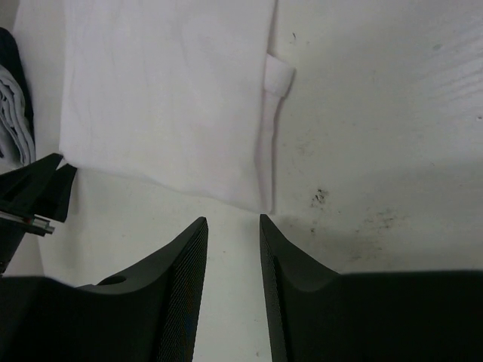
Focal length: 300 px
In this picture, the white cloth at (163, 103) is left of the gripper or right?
left
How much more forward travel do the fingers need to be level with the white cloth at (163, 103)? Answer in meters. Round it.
0.12 m
